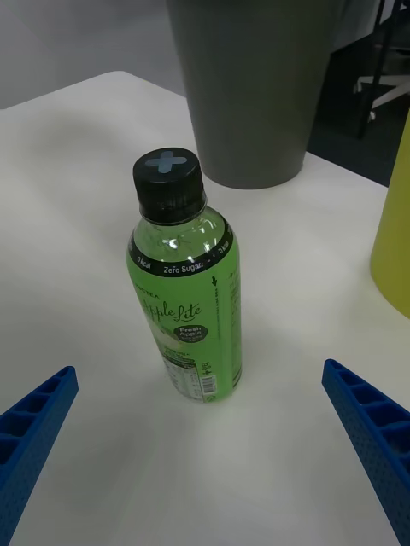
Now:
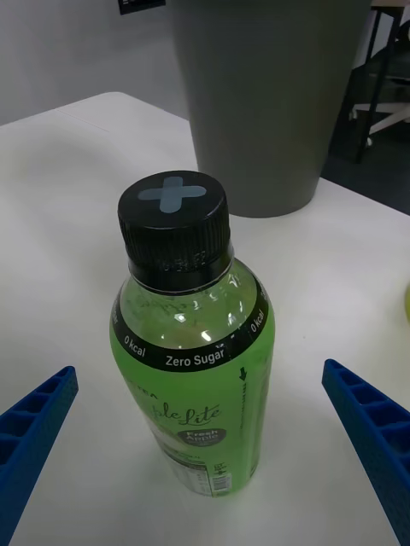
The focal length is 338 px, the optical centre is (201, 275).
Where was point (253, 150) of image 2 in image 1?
[242, 129]
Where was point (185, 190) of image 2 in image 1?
[174, 159]
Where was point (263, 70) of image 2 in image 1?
[248, 58]
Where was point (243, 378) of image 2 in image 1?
[214, 284]
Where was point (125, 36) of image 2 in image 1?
[125, 10]
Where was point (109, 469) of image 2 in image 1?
[124, 386]
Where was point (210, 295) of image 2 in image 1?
[192, 228]
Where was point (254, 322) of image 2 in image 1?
[221, 247]
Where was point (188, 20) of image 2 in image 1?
[183, 14]
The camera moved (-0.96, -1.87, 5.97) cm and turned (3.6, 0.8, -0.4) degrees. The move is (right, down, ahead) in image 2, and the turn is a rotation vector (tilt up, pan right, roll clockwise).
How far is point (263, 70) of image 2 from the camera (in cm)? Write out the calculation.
In image 1: (248, 58)
Lens distortion: small
With the camera's turn undone = (248, 58) rotated by (-3.6, -0.8, 0.4) degrees = (243, 88)
Disparity in x = 243 - 263 = -20 px
Pixels from centre = 243 - 201 = 42 px
Depth = (focal length * move right - pixels from centre * move ahead) / disparity = (338 * (-0.96) - 42 * 5.97) / (-20) = (-324.48 - 250.74) / (-20) = -575.22 / (-20) = 28.8 cm
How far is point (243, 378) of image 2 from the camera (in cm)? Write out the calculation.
In image 1: (214, 284)
Lens distortion: small
With the camera's turn undone = (214, 284) rotated by (-3.6, -0.8, 0.4) degrees = (209, 305)
Disparity in y = 305 - 378 = -73 px
Pixels from centre = 305 - 275 = 30 px
Depth = (focal length * move down - pixels from centre * move ahead) / disparity = (338 * (-1.87) - 30 * 5.97) / (-73) = (-632.06 - 179.1) / (-73) = -811.16 / (-73) = 11.1 cm
